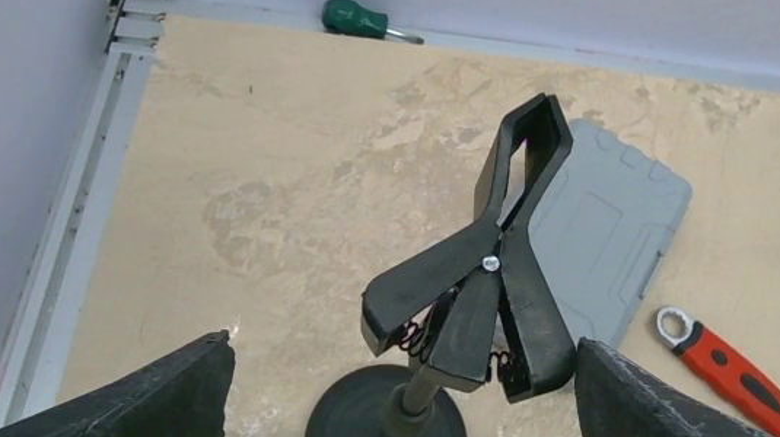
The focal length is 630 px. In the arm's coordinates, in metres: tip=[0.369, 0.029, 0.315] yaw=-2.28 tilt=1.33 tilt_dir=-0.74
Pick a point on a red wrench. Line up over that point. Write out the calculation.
Red wrench: at (736, 380)
Going straight down, the gripper lands at: (404, 349)
Error right in the picture ≈ 0.274 m
Error up in the picture ≈ 0.083 m, after correcting for the viewing angle (in raw pixels, the point is below the landing spot)
Picture right, in the arm's axes = (cos(yaw), sin(yaw)) = (cos(-2.28), sin(-2.28)) = (-0.651, -0.759)
Picture up, in the arm's axes = (-sin(yaw), cos(yaw)) = (0.759, -0.651)
Move = error right × picture right + error up × picture up = 0.274 × (-0.651, -0.759) + 0.083 × (0.759, -0.651) = (-0.115, -0.262) m
New position = tip + move = (0.369, 0.029) + (-0.115, -0.262) = (0.254, -0.233) m
Distance to move = √((-0.115)² + (-0.262)²) = 0.286 m
Lined up already (within 0.02 m)? 0.286 ≥ 0.02, so no
